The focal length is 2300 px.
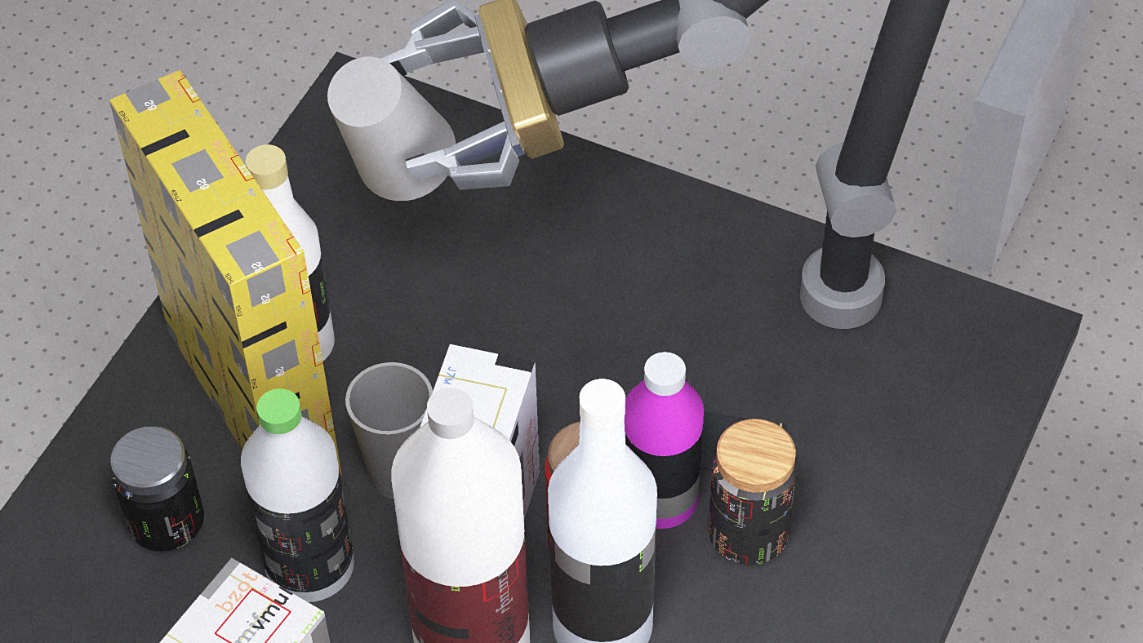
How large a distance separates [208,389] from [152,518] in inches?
6.00

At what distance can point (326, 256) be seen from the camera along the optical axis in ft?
6.451

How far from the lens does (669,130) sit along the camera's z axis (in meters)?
3.298

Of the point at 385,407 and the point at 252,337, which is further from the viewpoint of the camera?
the point at 385,407

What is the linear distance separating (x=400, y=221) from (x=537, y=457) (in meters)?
0.290

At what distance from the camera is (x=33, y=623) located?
5.762ft

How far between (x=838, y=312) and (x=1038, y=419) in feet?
0.605

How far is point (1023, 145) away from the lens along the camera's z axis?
2.964 metres

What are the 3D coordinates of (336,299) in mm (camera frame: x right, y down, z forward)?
(-198, -18, 1938)

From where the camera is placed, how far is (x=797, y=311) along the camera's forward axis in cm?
192.6

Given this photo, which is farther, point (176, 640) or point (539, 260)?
point (539, 260)

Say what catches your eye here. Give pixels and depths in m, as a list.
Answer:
- jar (752, 491): 1.694 m
- bottle (461, 527): 1.531 m

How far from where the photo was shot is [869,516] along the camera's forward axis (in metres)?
1.805

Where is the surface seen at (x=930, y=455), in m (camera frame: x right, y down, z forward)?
(0.286, 0.107, 1.838)

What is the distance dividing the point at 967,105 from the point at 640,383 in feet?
5.674

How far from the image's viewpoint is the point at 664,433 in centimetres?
170.0

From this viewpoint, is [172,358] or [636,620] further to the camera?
[172,358]

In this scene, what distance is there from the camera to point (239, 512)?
5.950ft
